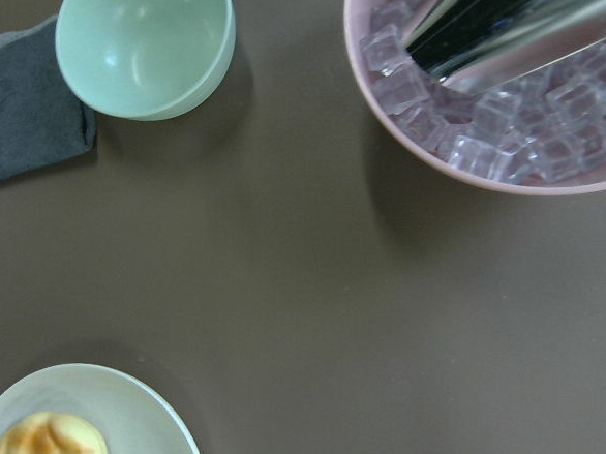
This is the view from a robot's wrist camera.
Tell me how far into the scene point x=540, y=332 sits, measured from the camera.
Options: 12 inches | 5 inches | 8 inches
12 inches
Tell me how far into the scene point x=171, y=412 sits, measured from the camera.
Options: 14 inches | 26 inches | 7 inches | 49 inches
14 inches
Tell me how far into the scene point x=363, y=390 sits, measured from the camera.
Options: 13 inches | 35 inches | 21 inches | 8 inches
13 inches
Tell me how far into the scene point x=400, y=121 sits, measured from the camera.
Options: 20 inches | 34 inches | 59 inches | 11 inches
11 inches
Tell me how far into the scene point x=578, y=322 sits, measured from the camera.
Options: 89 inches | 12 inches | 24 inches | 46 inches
12 inches
